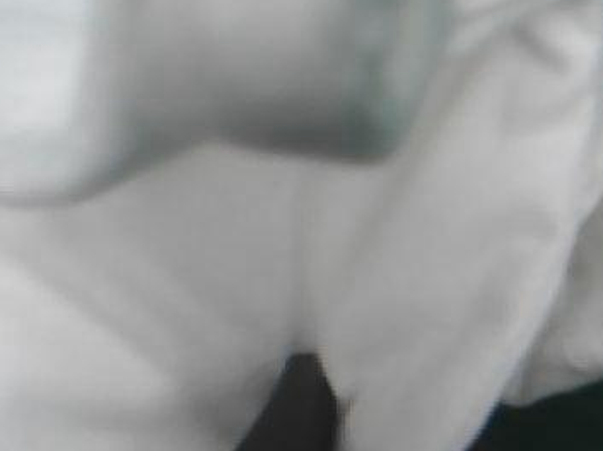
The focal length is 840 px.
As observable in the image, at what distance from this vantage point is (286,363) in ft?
0.403

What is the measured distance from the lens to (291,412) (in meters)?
0.101

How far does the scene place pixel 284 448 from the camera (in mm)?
93

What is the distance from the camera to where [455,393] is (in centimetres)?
9.5

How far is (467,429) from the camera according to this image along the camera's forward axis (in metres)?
0.092
